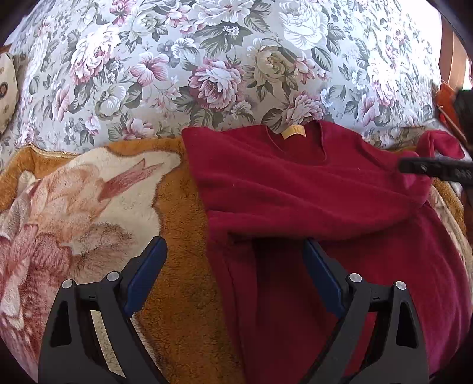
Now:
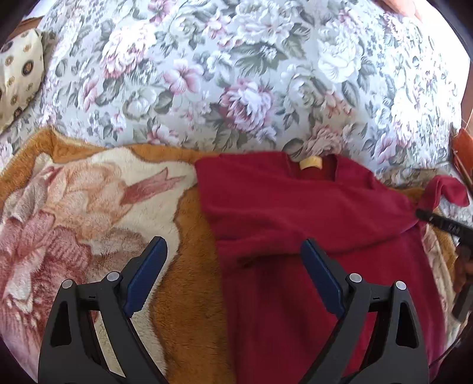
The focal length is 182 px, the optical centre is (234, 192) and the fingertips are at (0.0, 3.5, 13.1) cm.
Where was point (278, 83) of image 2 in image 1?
[245, 57]
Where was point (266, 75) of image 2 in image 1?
[232, 51]
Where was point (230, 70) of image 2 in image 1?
[195, 53]
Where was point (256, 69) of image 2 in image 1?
[221, 47]
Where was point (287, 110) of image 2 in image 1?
[259, 81]
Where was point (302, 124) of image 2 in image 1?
[277, 94]
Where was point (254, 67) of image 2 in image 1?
[219, 46]
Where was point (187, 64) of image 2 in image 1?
[152, 55]
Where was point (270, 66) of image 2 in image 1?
[234, 42]
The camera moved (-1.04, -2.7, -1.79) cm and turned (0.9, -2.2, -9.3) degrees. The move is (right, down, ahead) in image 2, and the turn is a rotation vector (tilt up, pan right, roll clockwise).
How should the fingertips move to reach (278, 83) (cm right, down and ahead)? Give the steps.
Same point in image 1: (245, 57)
Lens distortion: too large to triangulate
Estimated depth ≈ 24.2 cm
Right of the camera ≈ 6.8 cm
Down from the camera ≈ -17.2 cm
Offset = (right, down, depth) − fingertips = (6.8, -17.2, 24.2) − (0.0, 3.5, 13.1) = (6.8, -20.7, 11.1) cm
Is that point where the fingertips would close? no
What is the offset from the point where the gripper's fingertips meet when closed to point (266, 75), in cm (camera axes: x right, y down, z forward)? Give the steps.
Same point in image 1: (232, 51)
Lens distortion: too large to triangulate
Estimated depth ≈ 23.7 cm
Right of the camera ≈ 5.0 cm
Down from the camera ≈ -18.2 cm
Offset = (right, down, depth) − fingertips = (5.0, -18.2, 23.7) − (0.0, 3.5, 13.1) = (5.0, -21.7, 10.6) cm
Is that point where the fingertips would close? no
